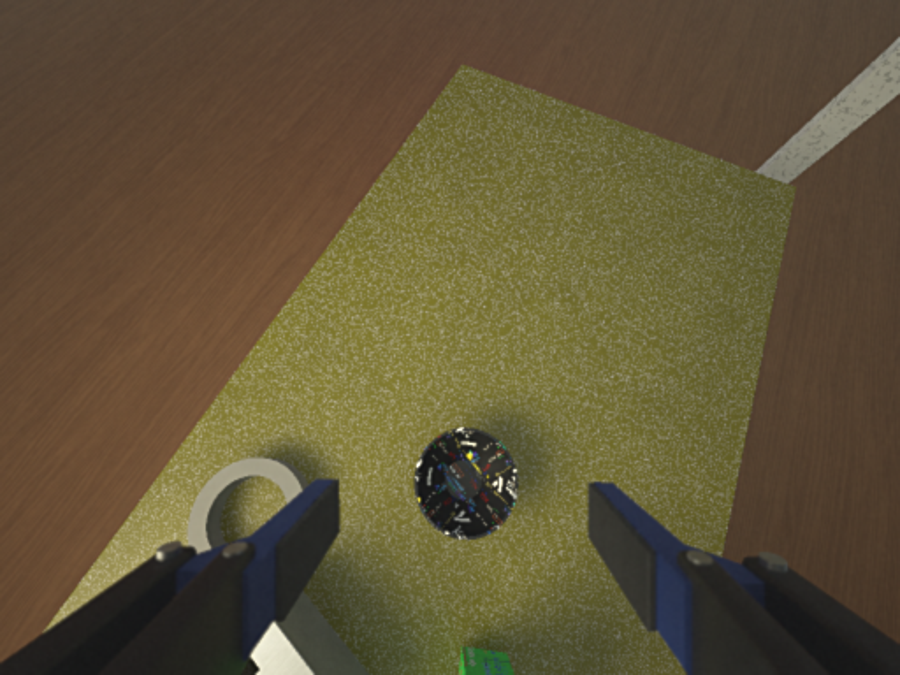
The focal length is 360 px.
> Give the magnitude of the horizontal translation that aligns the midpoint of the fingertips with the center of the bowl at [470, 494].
~1.8cm
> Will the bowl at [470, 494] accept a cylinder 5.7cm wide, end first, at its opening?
yes
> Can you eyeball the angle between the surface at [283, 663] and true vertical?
~90 deg
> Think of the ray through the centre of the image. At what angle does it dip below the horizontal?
~70 deg
